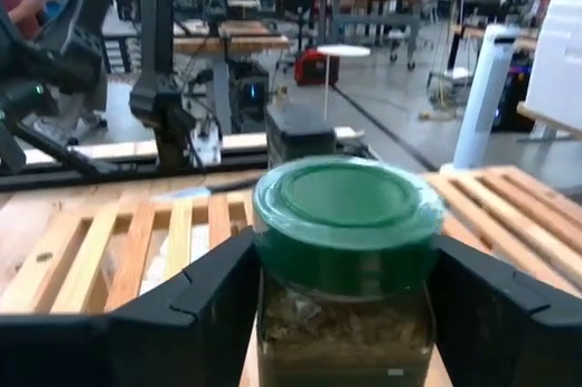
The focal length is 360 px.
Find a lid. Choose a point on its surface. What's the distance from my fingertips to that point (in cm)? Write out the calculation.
Where the fingertips would meet: pixel (336, 246), depth ~ 10.9 cm
Lid: pixel (349, 213), depth ~ 8.4 cm
Forward = object depth - fingertip depth = 8.4 - 10.9 = -2.5 cm
Right of the fingertips ~ 0.1 cm
Down from the fingertips ~ -1.2 cm
Distance = sqrt(forward**2 + right**2 + down**2) = sqrt((-2.5)**2 + 0.1**2 + (-1.2)**2) = 2.8 cm
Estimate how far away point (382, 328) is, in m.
0.084
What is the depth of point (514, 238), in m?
0.249
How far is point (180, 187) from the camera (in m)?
0.641
